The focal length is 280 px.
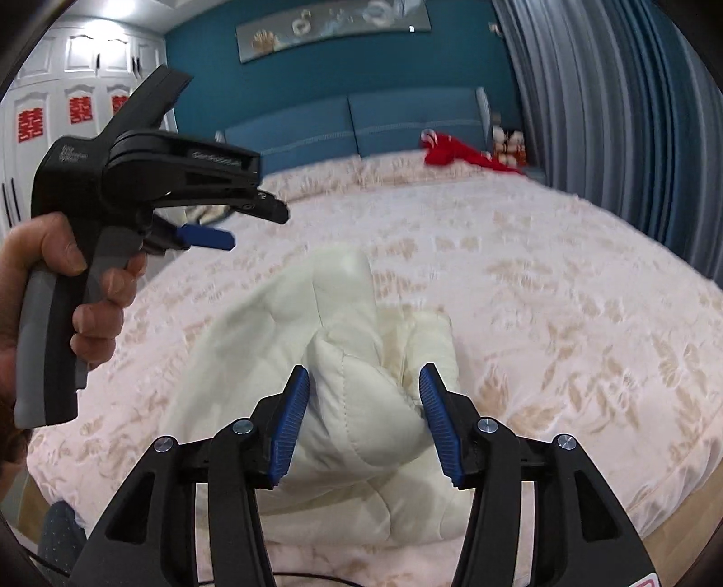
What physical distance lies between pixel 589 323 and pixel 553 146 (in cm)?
173.7

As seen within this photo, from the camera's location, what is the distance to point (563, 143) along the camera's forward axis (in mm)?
1223

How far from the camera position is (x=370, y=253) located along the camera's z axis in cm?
63.9

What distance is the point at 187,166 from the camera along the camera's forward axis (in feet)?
0.358

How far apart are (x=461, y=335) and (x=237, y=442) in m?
0.332

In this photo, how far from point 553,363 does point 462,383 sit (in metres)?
0.120

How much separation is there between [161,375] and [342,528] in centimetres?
40.4

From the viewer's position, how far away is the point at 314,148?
1.598m

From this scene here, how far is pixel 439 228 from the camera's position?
28.22 inches

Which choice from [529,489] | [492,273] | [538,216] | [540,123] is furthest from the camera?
[540,123]

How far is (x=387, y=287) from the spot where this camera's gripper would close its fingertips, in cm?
37.4

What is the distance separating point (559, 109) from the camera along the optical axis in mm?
1107

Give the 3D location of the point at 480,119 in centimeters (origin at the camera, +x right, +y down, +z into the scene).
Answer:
(80.6, -127.9, 151.0)

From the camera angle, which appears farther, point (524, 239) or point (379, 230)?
point (379, 230)

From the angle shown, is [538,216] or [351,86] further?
[351,86]

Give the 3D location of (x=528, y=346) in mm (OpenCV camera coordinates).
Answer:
(210, 54, 311)

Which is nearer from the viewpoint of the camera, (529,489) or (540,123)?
(529,489)

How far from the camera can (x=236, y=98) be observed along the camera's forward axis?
1.507m

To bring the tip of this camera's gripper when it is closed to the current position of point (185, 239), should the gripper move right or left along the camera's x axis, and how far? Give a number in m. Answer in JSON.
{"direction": "left", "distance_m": 0.146}

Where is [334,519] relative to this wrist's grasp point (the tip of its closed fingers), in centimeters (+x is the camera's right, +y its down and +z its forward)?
(-2.3, 12.6, 3.5)

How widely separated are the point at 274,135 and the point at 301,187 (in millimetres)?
582

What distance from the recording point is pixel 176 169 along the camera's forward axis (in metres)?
0.108

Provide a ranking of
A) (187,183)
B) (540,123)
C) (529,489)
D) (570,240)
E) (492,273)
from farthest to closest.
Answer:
(540,123) → (570,240) → (492,273) → (529,489) → (187,183)

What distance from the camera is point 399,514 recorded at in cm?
16.4

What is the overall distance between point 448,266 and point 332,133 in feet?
5.016

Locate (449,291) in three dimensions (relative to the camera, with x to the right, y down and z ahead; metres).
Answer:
(0.143, -0.020, 0.451)

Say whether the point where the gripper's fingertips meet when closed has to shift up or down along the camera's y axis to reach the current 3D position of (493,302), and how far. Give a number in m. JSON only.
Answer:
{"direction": "up", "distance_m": 0.038}
